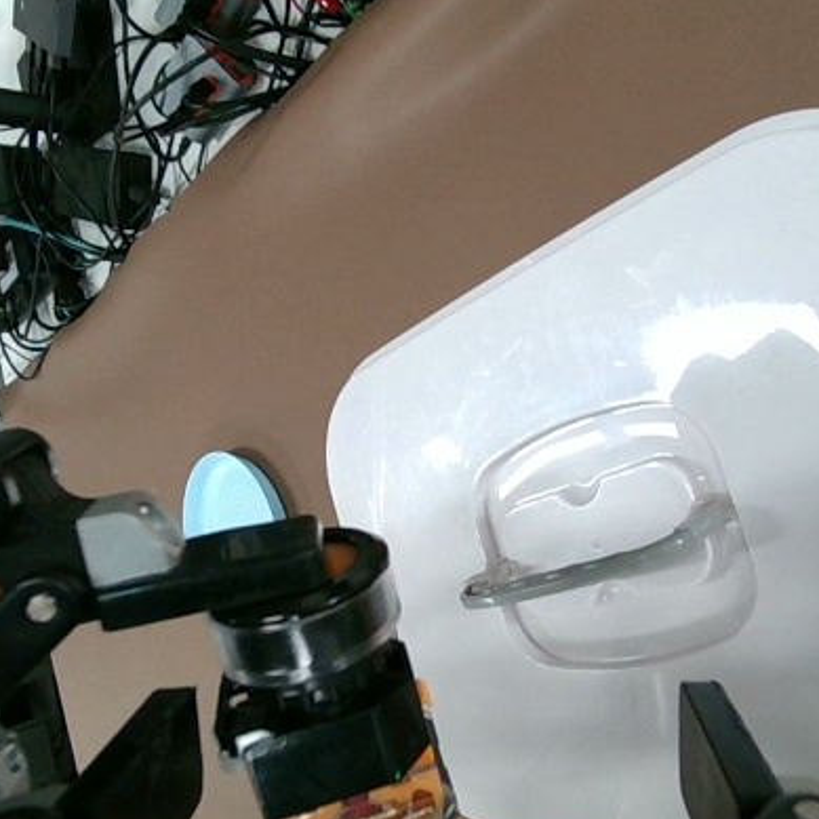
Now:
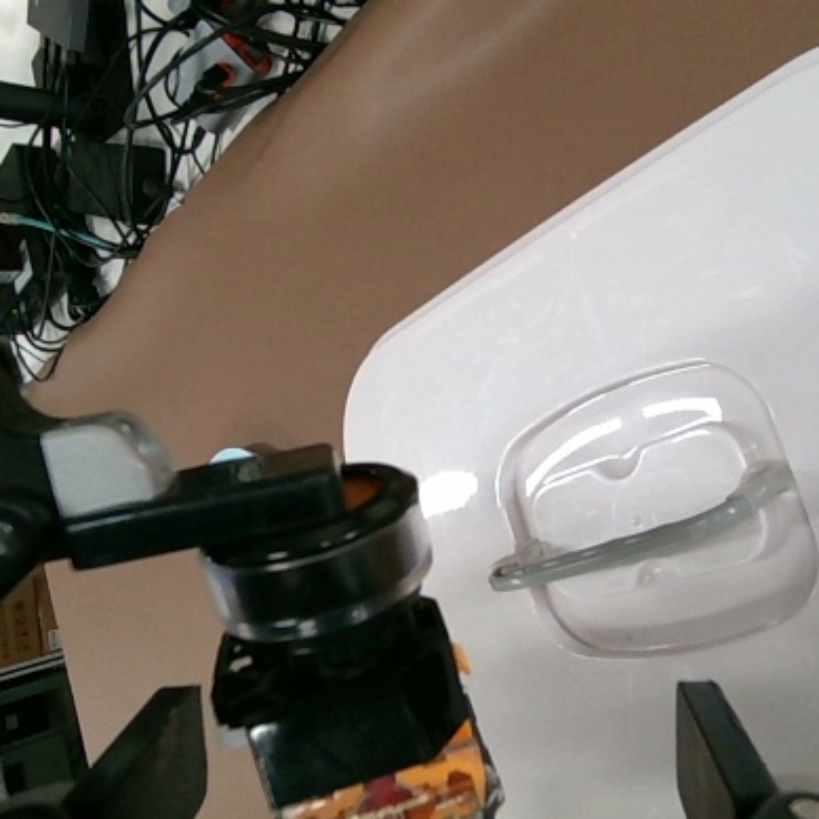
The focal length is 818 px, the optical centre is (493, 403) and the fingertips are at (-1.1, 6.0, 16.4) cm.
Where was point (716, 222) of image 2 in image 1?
[669, 275]
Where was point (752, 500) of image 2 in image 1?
[697, 532]
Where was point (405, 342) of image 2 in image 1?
[385, 366]
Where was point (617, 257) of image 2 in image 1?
[580, 302]
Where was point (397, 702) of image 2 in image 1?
[370, 733]
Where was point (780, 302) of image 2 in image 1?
[724, 351]
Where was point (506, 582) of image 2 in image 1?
[476, 600]
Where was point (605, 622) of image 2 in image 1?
[568, 635]
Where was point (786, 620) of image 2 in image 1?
[729, 637]
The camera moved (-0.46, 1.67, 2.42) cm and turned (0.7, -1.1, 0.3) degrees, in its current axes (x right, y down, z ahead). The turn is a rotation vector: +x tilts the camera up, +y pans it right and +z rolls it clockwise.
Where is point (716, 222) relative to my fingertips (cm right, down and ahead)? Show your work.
Same point in image 1: (669, 275)
Lens distortion: small
Corrected for the turn = (669, 275) rotated by (-0.7, 1.1, -0.3) degrees = (685, 284)
Parallax in y = 284 - 222 = 62 px
Pixels from centre = 284 - 403 = -119 px
Depth = (focal length × move down - pixels from centre × move ahead) / parallax = (818 × 1.67 - (-119) × 2.42) / 62 = (1366.06 - (-287.98)) / 62 = 1654.04 / 62 = 26.7 cm
Right of the camera = (x - centre x) × depth / focal length = (716 - 493) × 26.7 / 818 = 7.3 cm
Down from the camera = (y - centre y) × depth / focal length = (222 - 403) × 26.7 / 818 = -5.9 cm
From the fingertips = (right, down, depth) - fingertips = (7.3, -5.9, 26.7) - (-1.1, 6.0, 16.4) = (8.4, -11.9, 10.3) cm
If I closed now, would that point be between the fingertips? no
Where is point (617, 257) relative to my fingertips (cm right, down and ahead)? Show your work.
Same point in image 1: (580, 302)
Lens distortion: small
Corrected for the turn = (580, 302) rotated by (-0.7, 1.1, -0.3) degrees = (595, 311)
Parallax in y = 311 - 257 = 54 px
Pixels from centre = 311 - 403 = -92 px
Depth = (focal length × move down - pixels from centre × move ahead) / parallax = (818 × 1.67 - (-92) × 2.42) / 54 = (1366.06 - (-222.64)) / 54 = 1588.7 / 54 = 29.4 cm
Right of the camera = (x - centre x) × depth / focal length = (617 - 493) × 29.4 / 818 = 4.5 cm
Down from the camera = (y - centre y) × depth / focal length = (257 - 403) × 29.4 / 818 = -5.2 cm
From the fingertips = (right, down, depth) - fingertips = (4.5, -5.2, 29.4) - (-1.1, 6.0, 16.4) = (5.6, -11.2, 13.0) cm
If I closed now, would that point be between the fingertips? no
